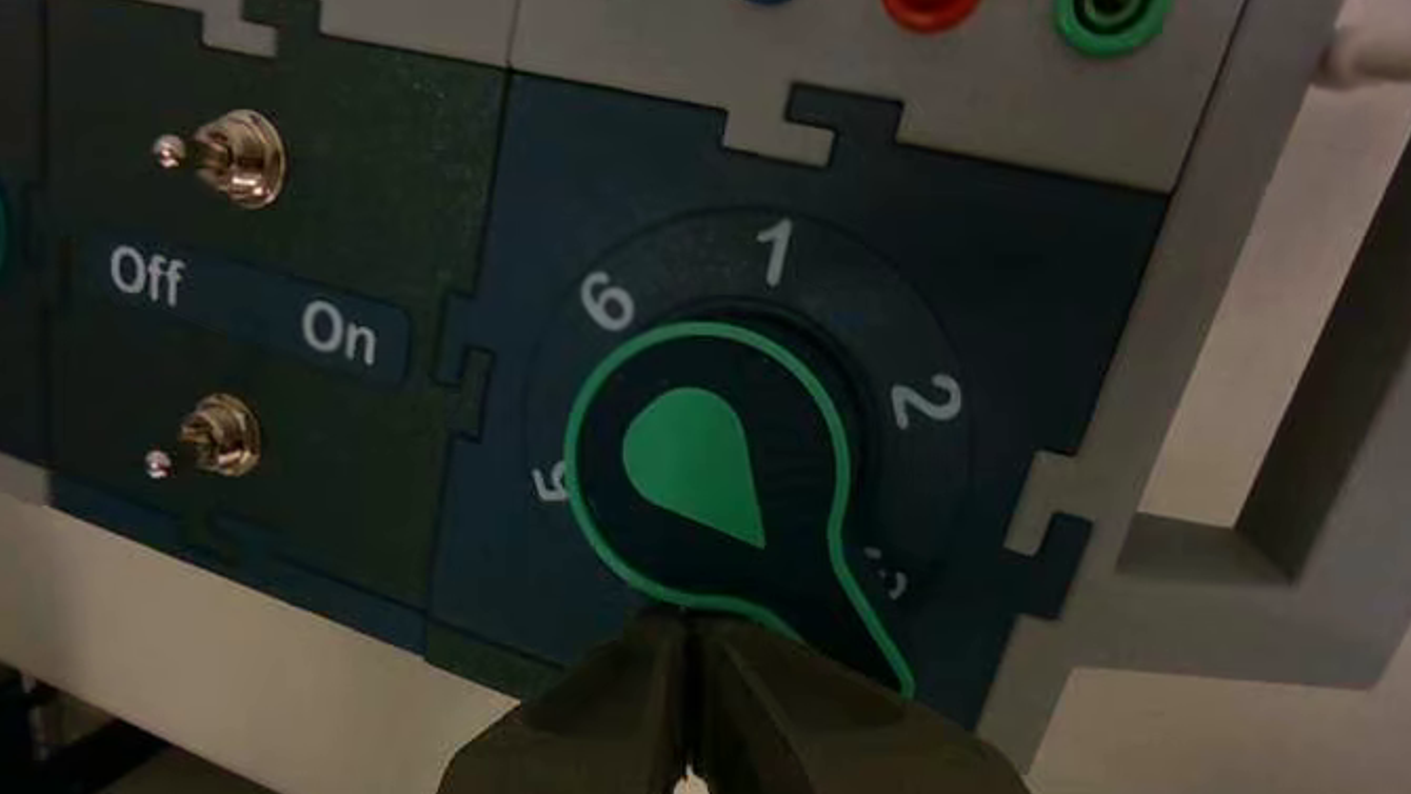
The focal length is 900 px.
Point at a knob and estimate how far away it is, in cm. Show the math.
Pixel: (241, 150)
Opposite edges: (209, 184), (246, 111)
Size in the image = √((246 - 209)² + (184 - 111)²) = 82 px
Physical size ≈ 1.5 cm
Depth = focal length × physical size / size in the image = 900 × 1.5 / 82 = 16.5 cm
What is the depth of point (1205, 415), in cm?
16.9
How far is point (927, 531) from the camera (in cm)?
13.9
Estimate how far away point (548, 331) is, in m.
0.15
